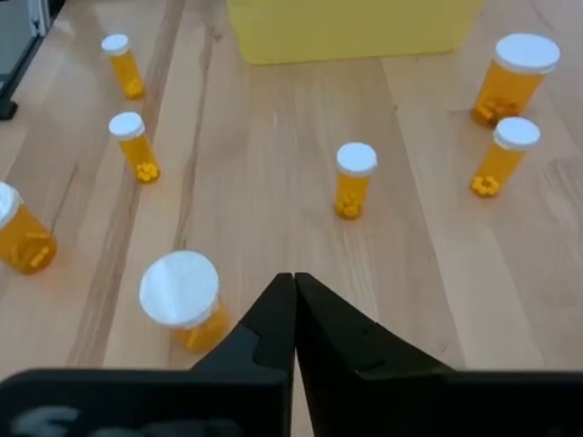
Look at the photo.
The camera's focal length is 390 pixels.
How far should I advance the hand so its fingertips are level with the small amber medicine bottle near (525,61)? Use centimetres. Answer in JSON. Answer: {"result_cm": 22.3}
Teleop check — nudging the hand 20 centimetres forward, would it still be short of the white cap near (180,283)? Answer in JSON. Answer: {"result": false}
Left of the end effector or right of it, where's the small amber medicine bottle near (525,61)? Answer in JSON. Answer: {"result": "right"}
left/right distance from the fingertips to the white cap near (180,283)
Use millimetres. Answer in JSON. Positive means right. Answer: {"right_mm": -52}
